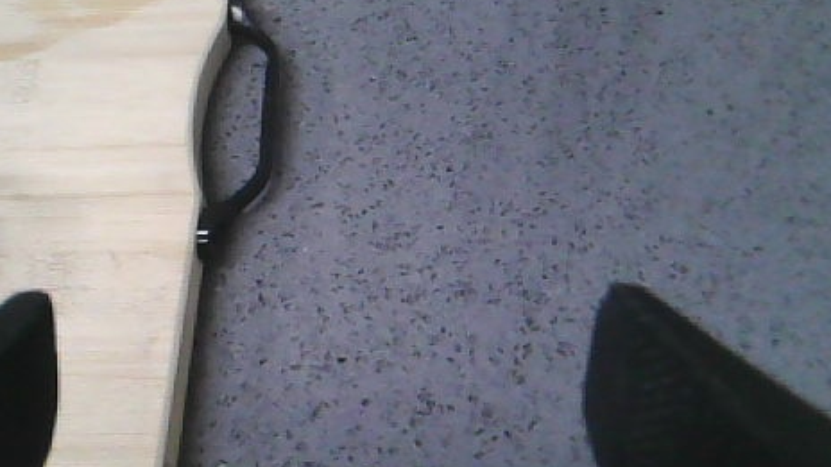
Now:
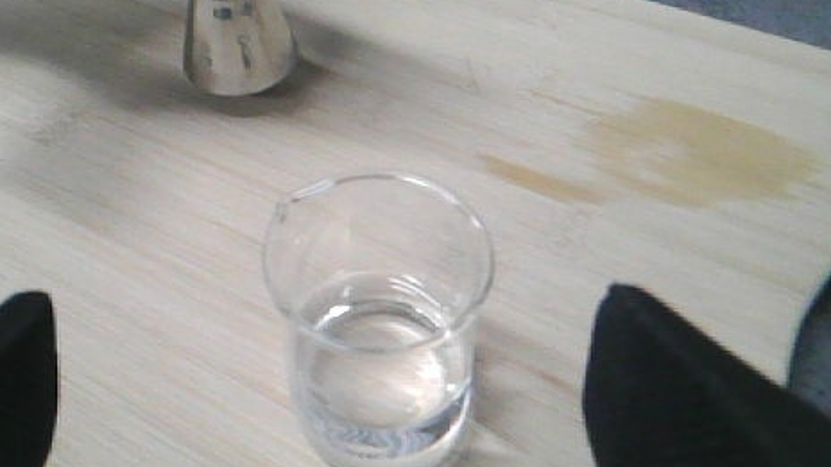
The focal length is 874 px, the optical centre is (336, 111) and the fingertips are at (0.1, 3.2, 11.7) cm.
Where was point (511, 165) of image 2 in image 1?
out of view
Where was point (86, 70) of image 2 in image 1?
out of view
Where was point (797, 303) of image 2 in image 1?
[196, 62]
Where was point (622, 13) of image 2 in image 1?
out of view
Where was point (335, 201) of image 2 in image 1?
out of view
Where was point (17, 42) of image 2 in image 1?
out of view
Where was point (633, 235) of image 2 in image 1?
[71, 63]
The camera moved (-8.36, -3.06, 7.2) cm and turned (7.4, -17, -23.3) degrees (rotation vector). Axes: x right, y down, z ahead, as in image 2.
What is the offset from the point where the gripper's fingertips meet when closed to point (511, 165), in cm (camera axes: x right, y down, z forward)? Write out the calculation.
Match in image 1: out of view, so can't triangulate
Depth ≈ 28.7 cm
Right of the camera = (x - centre x) × depth / focal length = (511 - 336) × 28.7 / 874 = 5.7 cm
Down from the camera = (y - centre y) × depth / focal length = (165 - 111) × 28.7 / 874 = 1.8 cm
Offset = (right, down, depth) - fingertips = (5.7, 1.8, 28.7) - (0.1, 3.2, 11.7) = (5.6, -1.4, 17.0) cm
Between the fingers? no
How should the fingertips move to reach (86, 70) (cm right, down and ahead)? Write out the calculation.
Match in image 1: out of view, so can't triangulate
Depth ≈ 32.8 cm
Right of the camera = (x - centre x) × depth / focal length = (86 - 336) × 32.8 / 874 = -9.4 cm
Down from the camera = (y - centre y) × depth / focal length = (70 - 111) × 32.8 / 874 = -1.5 cm
Offset = (right, down, depth) - fingertips = (-9.4, -1.5, 32.8) - (0.1, 3.2, 11.7) = (-9.5, -4.7, 21.1) cm
Between the fingers? no
